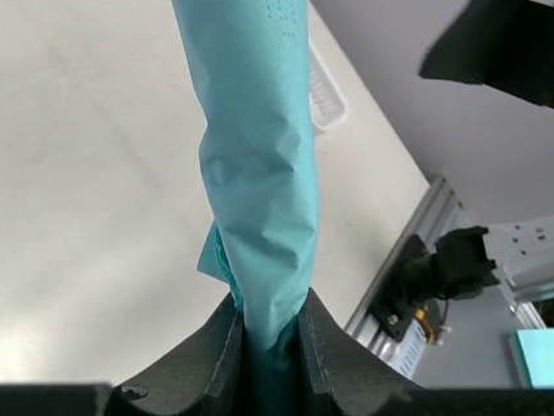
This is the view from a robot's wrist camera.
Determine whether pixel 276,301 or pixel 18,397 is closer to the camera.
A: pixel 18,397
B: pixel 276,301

A

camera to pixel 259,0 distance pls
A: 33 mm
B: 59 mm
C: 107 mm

C

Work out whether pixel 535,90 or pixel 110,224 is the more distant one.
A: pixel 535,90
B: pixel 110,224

B

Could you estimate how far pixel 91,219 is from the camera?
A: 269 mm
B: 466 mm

B

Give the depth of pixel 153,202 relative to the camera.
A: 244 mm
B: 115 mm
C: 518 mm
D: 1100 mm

C

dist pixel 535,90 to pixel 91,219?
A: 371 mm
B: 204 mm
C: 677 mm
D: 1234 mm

A

